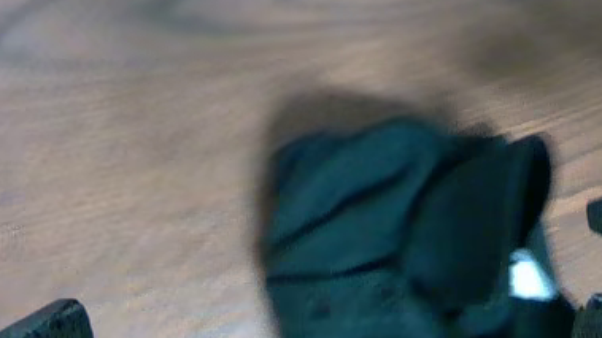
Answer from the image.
> The spot at <466, 107> or the spot at <27, 268>: which one is farther away from the camera?
The spot at <466, 107>
> Is it more than 600 mm from the camera to the spot at <477, 305>?
No
> distance camera the spot at <102, 291>
Answer in millimetres.
337 mm
